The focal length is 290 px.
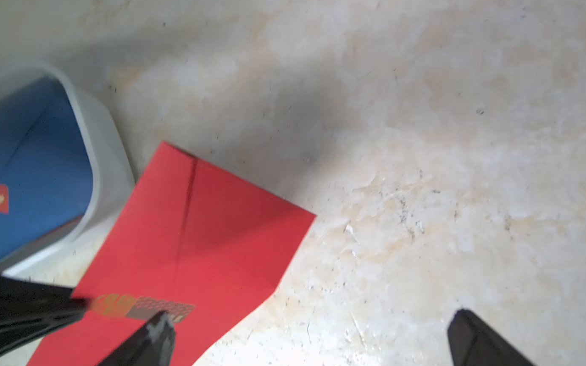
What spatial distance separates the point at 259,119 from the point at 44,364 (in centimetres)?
22.7

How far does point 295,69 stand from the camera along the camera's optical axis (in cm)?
29.7

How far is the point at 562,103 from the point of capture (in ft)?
0.869

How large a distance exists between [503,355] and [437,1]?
12.72 inches

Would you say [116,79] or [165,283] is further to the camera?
[116,79]

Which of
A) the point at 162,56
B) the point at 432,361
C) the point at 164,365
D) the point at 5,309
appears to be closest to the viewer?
the point at 164,365

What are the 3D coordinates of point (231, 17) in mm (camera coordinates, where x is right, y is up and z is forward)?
(-67, 174, 311)

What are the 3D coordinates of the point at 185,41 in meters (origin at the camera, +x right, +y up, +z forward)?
(-0.119, 0.149, 0.315)

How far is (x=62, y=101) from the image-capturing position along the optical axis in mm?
254

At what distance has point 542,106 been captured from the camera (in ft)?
0.874

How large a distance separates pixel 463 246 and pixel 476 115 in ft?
0.395

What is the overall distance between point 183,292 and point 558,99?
1.191 ft

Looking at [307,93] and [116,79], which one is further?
[116,79]

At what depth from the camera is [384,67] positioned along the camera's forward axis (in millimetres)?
286

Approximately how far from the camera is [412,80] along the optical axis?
28.2cm

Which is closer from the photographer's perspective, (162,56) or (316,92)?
(316,92)

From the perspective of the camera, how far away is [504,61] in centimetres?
27.4

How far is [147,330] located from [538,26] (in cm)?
39.7

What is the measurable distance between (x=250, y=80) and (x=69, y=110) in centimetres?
16.4

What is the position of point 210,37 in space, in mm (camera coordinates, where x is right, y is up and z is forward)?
(-91, 153, 312)

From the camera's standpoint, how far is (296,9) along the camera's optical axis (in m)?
0.303

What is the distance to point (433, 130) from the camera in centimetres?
27.6

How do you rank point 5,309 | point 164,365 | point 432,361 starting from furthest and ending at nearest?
point 432,361 > point 5,309 > point 164,365
